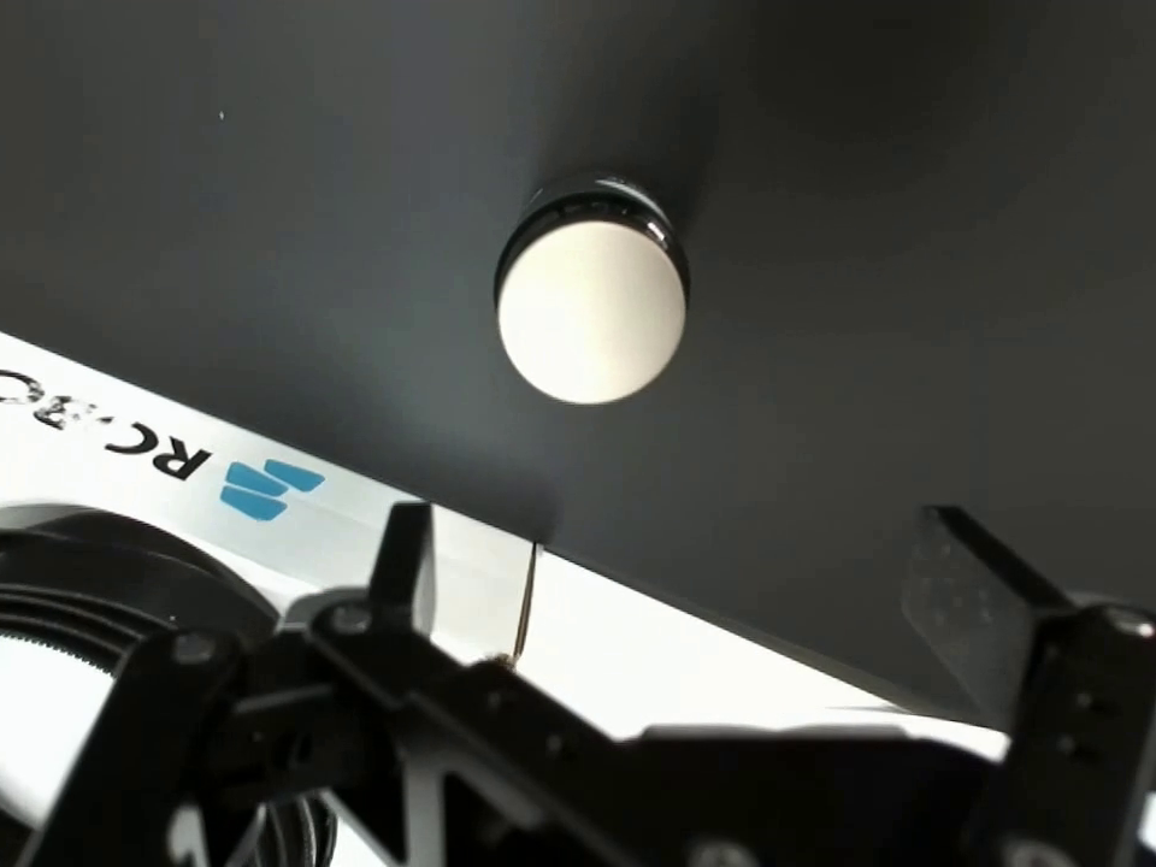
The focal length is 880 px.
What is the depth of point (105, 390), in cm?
39.3
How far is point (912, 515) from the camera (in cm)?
40.0
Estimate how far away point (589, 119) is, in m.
0.345
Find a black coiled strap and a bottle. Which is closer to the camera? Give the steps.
Black coiled strap: at (51, 626), depth ~ 28.3 cm
Bottle: at (593, 312), depth ~ 25.6 cm
Compare the depths: 25.6 < 28.3
Closer to the camera: bottle
